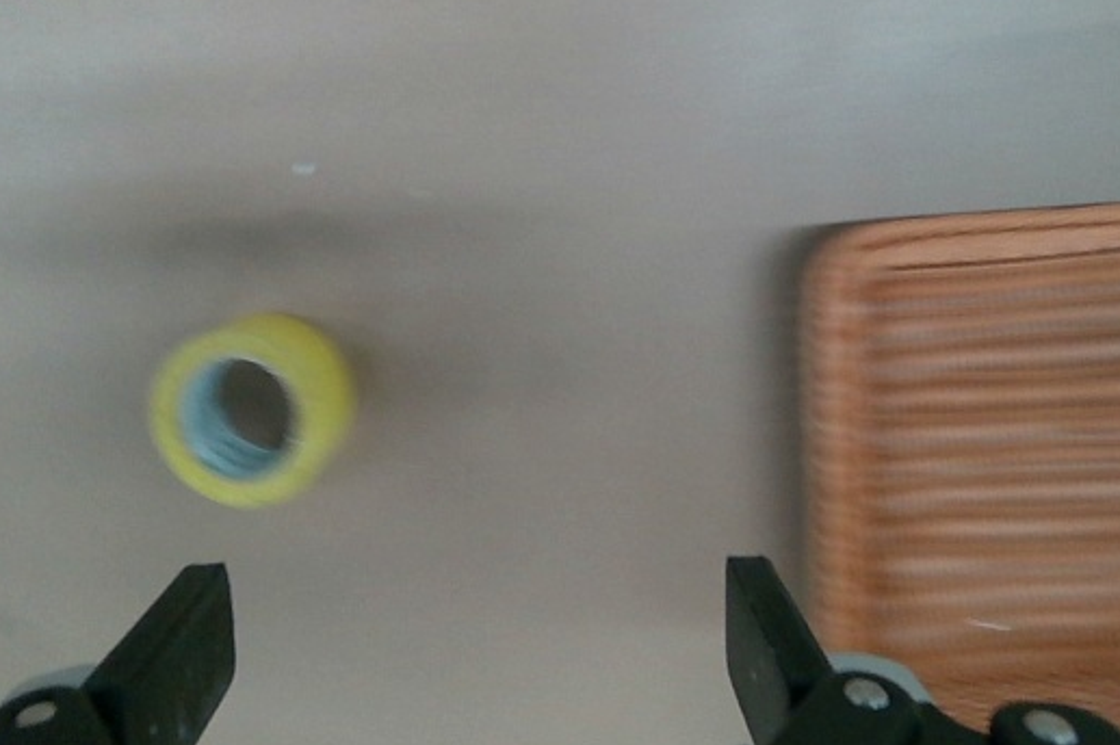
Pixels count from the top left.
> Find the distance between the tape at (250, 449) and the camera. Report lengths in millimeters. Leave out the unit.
530
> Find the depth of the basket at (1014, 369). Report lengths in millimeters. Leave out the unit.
487
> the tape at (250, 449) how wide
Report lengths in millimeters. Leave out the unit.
120
